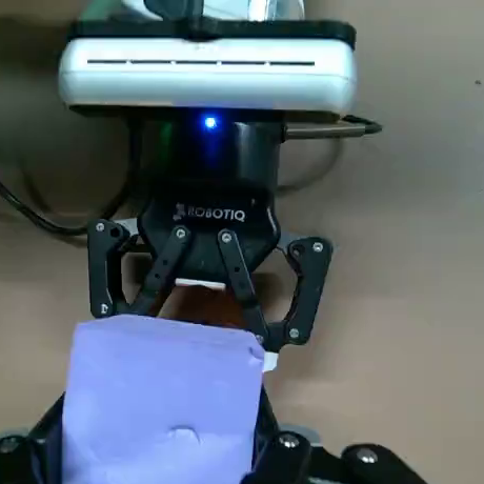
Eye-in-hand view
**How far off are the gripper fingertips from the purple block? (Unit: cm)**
Around 3.4 cm, I'd say.

